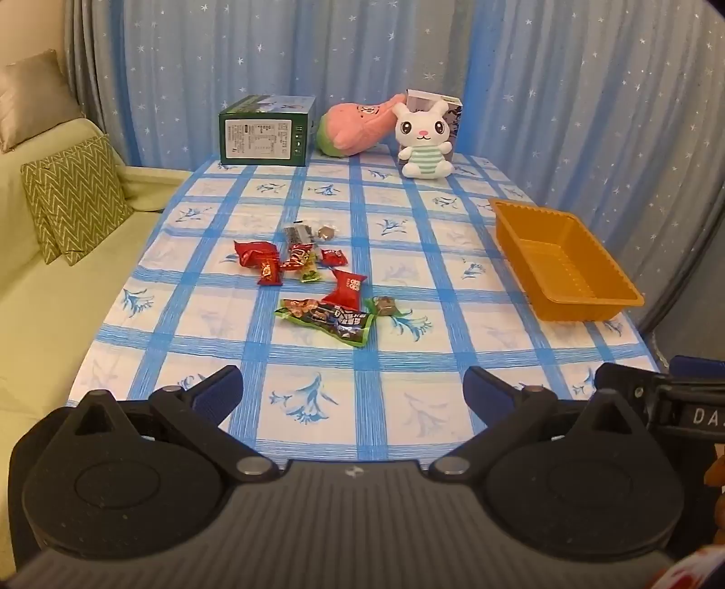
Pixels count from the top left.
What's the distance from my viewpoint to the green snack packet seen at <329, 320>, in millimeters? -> around 381 millimeters
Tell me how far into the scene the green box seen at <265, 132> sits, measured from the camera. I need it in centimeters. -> around 68.1 centimeters
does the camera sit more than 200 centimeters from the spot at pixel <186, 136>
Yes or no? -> no
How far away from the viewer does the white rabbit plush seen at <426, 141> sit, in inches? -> around 27.3 inches
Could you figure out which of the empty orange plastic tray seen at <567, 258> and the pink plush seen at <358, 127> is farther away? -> the pink plush
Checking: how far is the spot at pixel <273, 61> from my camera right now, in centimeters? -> around 88.1 centimeters
